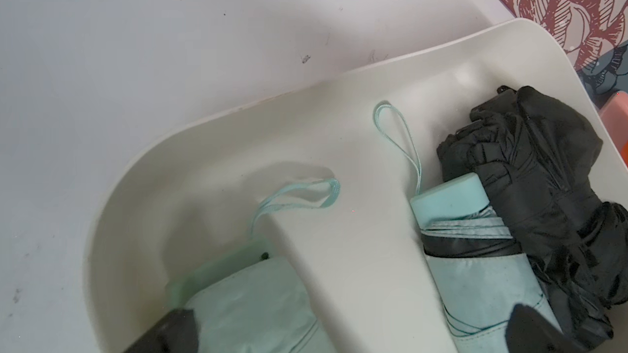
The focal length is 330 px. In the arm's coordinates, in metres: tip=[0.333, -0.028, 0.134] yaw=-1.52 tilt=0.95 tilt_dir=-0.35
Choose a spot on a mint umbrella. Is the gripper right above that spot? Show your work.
Mint umbrella: pixel (253, 336)
Spot straight below the gripper: (279, 303)
Gap right in the image ≈ -0.011 m
Gap up in the image ≈ -0.011 m
Image right, in the arm's axes = (cos(yaw), sin(yaw)) = (cos(-1.52), sin(-1.52)) = (0.051, -0.999)
Image up, in the arm's axes = (-sin(yaw), cos(yaw)) = (0.999, 0.051)
Move = gap right * image right + gap up * image up = -0.011 * (0.051, -0.999) + (-0.011) * (0.999, 0.051) = (-0.012, 0.010) m
New position = tip + move = (0.333, -0.028) + (-0.012, 0.010) = (0.321, -0.018) m
Length of the move = sqrt((-0.012)^2 + 0.010^2) = 0.016 m
Lined up (within 0.02 m)? 0.016 < 0.02, so yes
